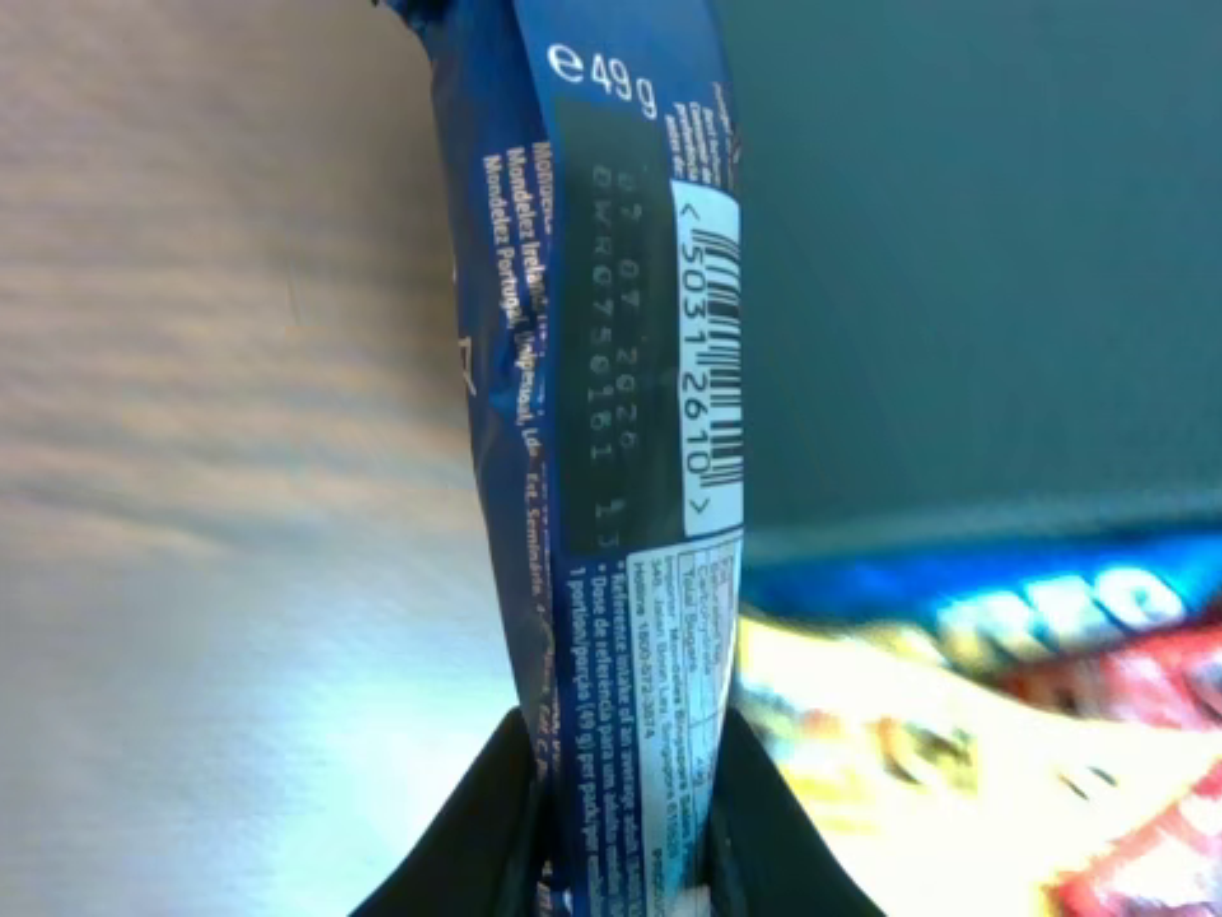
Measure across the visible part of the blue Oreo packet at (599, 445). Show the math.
Physical size ≈ 2.3 cm
Endpoints: (477, 465), (738, 423)
Apparent size = √((738 − 477)² + (465 − 423)²) = 264 px
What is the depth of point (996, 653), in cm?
19.4
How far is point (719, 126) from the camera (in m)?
0.07
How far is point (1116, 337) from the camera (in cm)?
17.4
